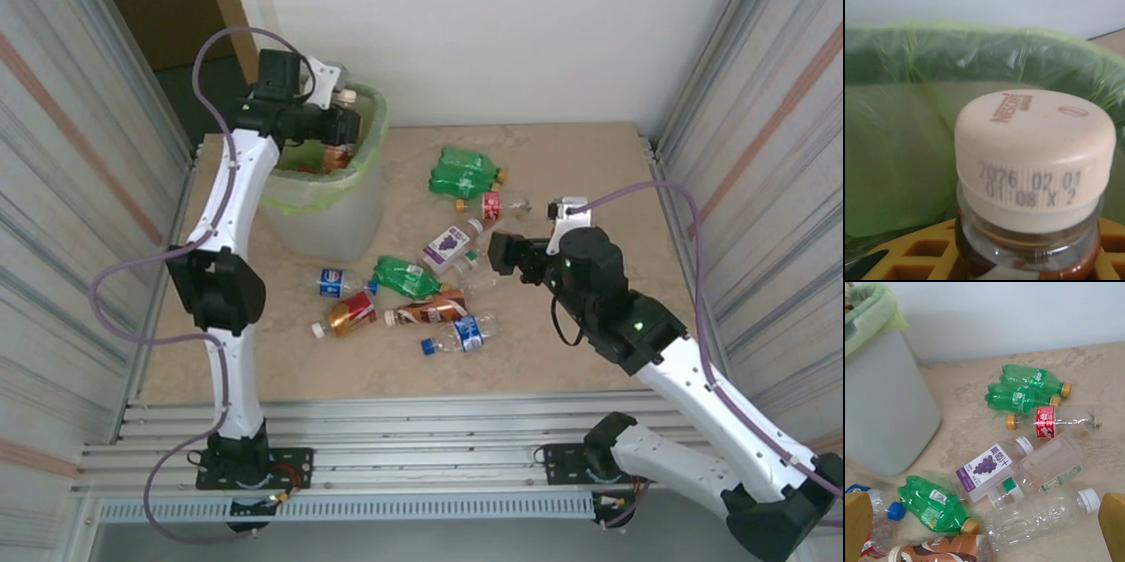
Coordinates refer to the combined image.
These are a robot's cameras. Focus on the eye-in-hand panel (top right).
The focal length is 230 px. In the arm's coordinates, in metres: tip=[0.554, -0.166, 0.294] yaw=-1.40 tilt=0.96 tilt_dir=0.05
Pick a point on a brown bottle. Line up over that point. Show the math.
Brown bottle: at (1032, 175)
Spot straight below the gripper: (1020, 221)
Offset right in the picture ~ -0.008 m, after correcting for the viewing angle (in raw pixels, the point is right of the landing spot)
Offset up in the picture ~ 0.002 m
Picture right, in the arm's axes = (cos(yaw), sin(yaw)) = (cos(-1.40), sin(-1.40)) = (0.170, -0.985)
Picture up, in the arm's axes = (-sin(yaw), cos(yaw)) = (0.985, 0.170)
Move = offset right * picture right + offset up * picture up = -0.008 * (0.170, -0.985) + 0.002 * (0.985, 0.170) = (0.001, 0.008) m
Goal = tip + move = (0.554, -0.166) + (0.001, 0.008) = (0.555, -0.158) m
Distance to move = sqrt(0.001**2 + 0.008**2) = 0.008 m
Lined up to begin with (within 0.02 m)? 0.008 < 0.02, so yes
